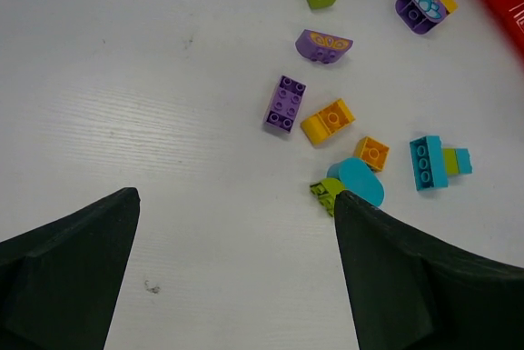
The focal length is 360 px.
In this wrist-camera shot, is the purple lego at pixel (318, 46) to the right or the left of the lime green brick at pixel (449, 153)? left
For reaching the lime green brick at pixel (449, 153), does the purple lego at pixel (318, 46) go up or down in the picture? down
